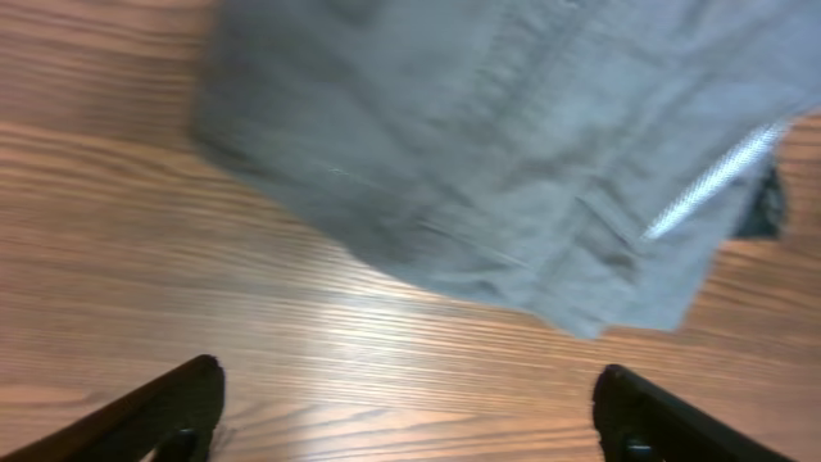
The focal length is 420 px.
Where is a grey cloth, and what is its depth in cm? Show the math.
Position in the image: (482, 134)
Opposite edges: (226, 168), (766, 168)
Span in the image = 766 - 226 = 540 px
Real span ≈ 31.1 cm
Depth = focal length × real span / span in the image = 420 × 31.1 / 540 = 24.2 cm
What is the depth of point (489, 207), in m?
0.239
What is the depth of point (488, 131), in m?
0.221
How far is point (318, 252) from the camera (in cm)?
23.8
